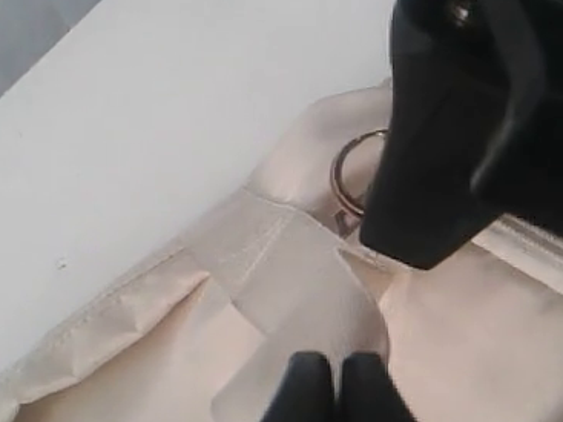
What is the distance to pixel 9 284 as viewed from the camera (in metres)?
0.473

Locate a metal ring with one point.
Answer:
(350,172)

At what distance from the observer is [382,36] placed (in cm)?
52.6

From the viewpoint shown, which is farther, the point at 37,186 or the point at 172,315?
the point at 37,186

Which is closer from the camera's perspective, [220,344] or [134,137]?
[220,344]

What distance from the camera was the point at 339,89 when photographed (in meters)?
0.506

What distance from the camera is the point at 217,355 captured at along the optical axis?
1.203 feet

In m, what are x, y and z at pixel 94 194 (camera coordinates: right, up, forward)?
(-0.122, 0.011, 0.501)

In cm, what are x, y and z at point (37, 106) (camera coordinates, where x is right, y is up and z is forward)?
(-17.7, 7.6, 56.4)

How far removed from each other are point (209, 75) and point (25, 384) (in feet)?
0.838

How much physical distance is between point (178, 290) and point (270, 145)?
14.1 centimetres

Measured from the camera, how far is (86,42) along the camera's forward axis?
595mm

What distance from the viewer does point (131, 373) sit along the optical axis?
378 mm

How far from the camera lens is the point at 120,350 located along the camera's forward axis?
1.256ft

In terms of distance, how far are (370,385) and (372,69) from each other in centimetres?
42.8

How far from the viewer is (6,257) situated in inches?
19.18

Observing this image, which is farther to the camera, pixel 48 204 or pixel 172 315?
pixel 48 204

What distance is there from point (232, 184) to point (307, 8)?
0.165 m
